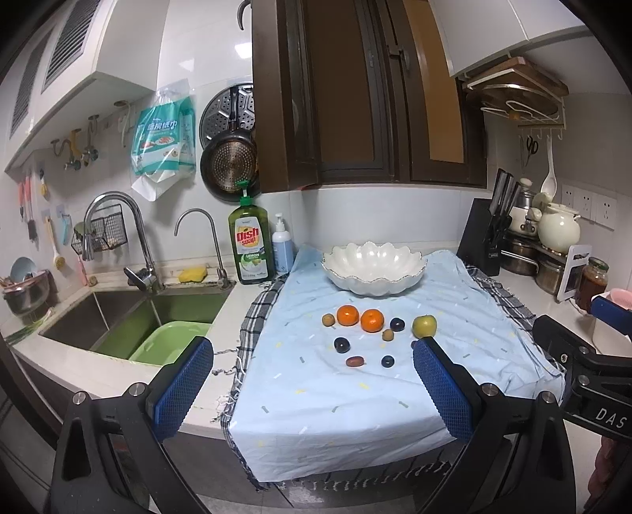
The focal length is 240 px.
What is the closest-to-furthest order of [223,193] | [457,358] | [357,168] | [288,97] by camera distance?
[457,358], [288,97], [223,193], [357,168]

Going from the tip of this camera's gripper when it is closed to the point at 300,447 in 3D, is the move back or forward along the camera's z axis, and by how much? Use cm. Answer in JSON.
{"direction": "forward", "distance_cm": 14.0}

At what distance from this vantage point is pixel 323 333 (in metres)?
0.463

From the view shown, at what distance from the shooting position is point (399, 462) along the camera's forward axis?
304 millimetres

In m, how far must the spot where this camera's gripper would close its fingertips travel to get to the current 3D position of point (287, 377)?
0.265

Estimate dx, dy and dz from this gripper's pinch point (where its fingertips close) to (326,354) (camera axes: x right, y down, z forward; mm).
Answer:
(23, 114, 272)

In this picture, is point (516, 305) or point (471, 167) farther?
point (471, 167)

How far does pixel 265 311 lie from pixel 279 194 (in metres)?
0.366

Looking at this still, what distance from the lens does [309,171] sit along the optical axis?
0.594m

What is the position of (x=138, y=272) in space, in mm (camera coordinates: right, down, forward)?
(-664, 13, 749)

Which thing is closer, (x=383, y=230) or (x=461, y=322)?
(x=461, y=322)

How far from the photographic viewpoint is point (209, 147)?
61.7 centimetres

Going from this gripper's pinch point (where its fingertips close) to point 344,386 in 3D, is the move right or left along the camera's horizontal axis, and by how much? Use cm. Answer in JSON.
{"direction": "right", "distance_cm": 4.6}

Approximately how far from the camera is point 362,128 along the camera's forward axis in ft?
2.535

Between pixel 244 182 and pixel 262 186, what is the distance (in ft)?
0.661

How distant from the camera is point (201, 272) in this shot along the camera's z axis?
0.764 meters

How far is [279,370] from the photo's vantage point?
1.212 ft

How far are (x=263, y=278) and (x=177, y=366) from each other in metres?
0.624

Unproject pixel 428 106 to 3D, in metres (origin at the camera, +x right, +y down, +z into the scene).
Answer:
(0.416, -0.584, 0.661)

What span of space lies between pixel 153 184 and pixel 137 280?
30.7 cm

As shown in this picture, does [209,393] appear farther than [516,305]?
No

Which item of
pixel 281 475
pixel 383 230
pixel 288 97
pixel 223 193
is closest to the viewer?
pixel 281 475

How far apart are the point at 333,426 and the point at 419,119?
0.901 metres

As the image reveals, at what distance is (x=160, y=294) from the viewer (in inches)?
28.12

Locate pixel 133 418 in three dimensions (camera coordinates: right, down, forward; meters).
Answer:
(-0.057, 0.047, 0.050)

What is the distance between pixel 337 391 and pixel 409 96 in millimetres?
891

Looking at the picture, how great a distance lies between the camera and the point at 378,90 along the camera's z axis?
70.2 cm
